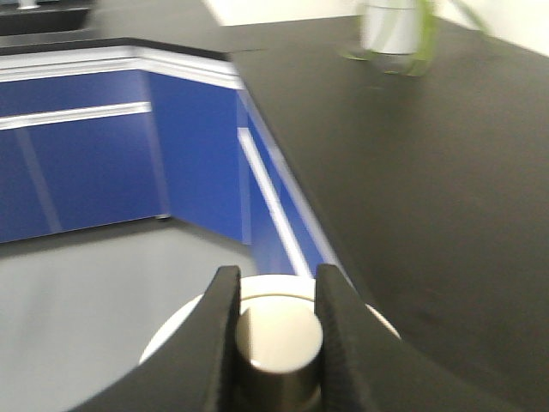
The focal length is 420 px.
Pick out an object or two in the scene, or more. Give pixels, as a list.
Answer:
- lid (166, 330)

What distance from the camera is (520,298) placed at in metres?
0.410

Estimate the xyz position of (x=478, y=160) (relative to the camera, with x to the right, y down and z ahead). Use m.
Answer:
(0.301, -0.048, 0.630)

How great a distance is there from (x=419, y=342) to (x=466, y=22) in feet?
4.051

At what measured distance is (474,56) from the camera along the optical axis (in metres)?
1.059

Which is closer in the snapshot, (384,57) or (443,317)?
(443,317)

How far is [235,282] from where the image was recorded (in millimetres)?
105

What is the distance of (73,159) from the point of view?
4.858ft

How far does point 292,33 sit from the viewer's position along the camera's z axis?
1.289 meters

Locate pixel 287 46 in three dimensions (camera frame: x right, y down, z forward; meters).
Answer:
(0.037, -0.399, 1.164)

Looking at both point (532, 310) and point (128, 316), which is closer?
point (532, 310)

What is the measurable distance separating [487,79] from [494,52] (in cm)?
21.4

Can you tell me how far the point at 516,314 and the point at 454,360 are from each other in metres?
0.087

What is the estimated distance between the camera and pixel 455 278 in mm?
433

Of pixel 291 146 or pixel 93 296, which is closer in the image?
pixel 291 146

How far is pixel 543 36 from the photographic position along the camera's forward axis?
1.060 meters

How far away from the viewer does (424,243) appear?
1.570ft

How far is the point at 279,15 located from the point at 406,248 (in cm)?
121.2
